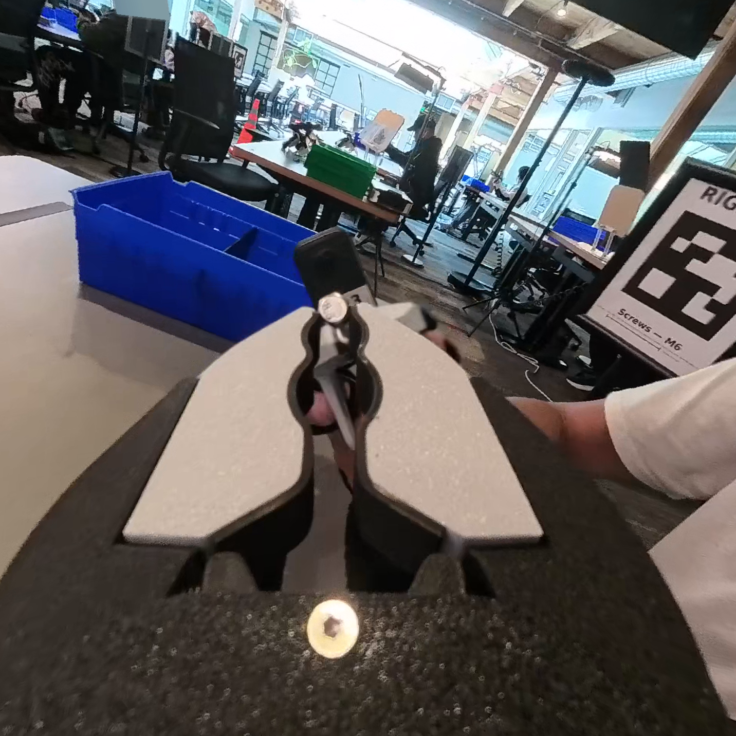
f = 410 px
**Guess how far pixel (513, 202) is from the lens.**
12.2 feet.

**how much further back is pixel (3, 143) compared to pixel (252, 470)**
7.6 feet.

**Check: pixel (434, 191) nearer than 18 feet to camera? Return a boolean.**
True

